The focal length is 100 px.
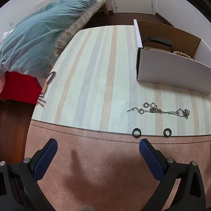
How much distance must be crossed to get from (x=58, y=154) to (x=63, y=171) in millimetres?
30

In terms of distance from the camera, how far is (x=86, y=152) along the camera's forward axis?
0.436ft

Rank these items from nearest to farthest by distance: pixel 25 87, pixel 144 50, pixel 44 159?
pixel 44 159 → pixel 144 50 → pixel 25 87

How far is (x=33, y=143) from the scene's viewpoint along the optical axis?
0.15m

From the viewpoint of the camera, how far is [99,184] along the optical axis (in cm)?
11.0

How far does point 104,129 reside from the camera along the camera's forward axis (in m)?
0.14

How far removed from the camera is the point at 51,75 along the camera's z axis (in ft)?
0.70

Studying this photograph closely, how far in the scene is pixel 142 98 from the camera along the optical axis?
15.1cm

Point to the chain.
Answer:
[159,111]

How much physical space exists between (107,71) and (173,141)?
16.7 cm

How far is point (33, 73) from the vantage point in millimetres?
237

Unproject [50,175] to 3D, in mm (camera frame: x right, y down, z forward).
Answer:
(-94, 122, 122)

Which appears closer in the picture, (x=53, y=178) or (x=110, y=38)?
(x=53, y=178)

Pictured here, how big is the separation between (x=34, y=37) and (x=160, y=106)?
0.36m

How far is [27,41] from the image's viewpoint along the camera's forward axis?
179 mm

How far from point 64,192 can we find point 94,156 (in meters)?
0.09

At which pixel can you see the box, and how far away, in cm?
(176, 73), 11.8 cm

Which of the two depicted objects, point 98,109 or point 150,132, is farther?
point 98,109

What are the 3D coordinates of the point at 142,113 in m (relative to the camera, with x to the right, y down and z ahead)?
(0.056, 0.012, 0.142)
